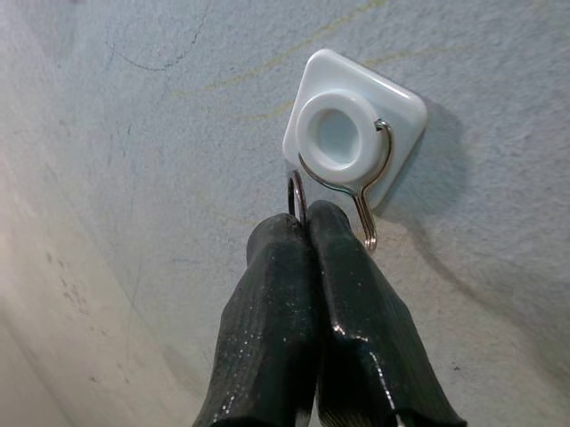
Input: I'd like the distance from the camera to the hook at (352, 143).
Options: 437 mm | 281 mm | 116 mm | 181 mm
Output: 116 mm
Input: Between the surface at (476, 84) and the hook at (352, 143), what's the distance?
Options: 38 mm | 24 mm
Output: 38 mm
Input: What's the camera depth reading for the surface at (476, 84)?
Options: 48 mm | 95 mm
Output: 95 mm
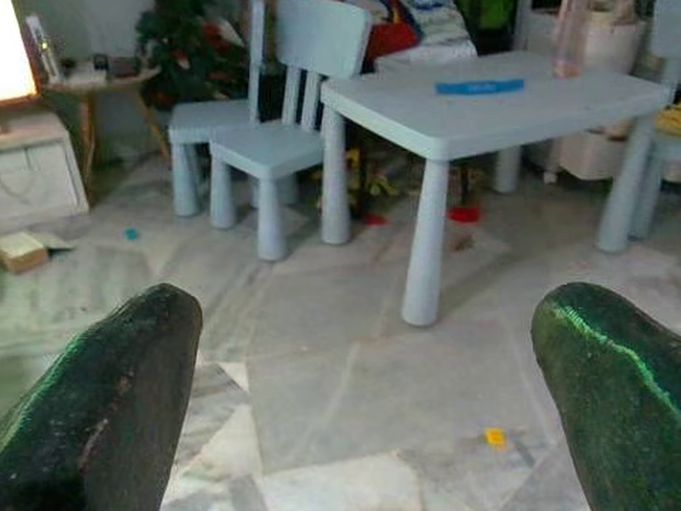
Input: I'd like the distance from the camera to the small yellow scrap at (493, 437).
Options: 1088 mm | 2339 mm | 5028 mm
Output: 1088 mm
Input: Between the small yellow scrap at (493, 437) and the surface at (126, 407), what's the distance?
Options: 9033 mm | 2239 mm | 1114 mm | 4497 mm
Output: 1114 mm
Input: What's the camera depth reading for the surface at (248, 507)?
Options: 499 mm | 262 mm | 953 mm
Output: 953 mm
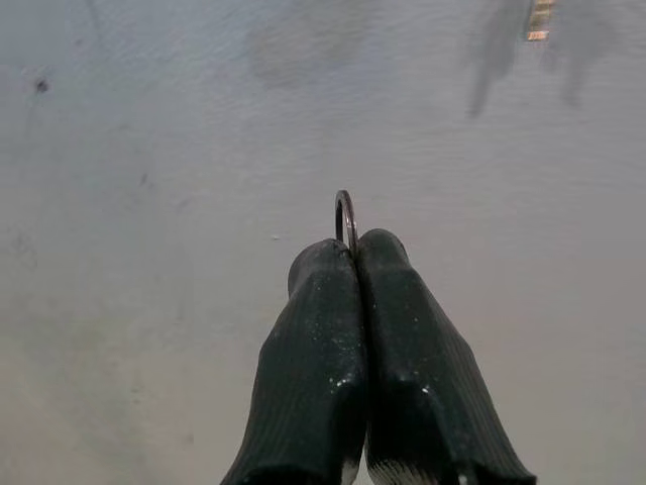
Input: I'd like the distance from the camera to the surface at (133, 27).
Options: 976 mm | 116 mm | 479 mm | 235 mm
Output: 235 mm
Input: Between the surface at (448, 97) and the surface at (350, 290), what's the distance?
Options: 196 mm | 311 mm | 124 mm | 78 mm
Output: 196 mm
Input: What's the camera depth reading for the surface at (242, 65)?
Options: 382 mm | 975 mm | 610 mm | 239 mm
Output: 239 mm
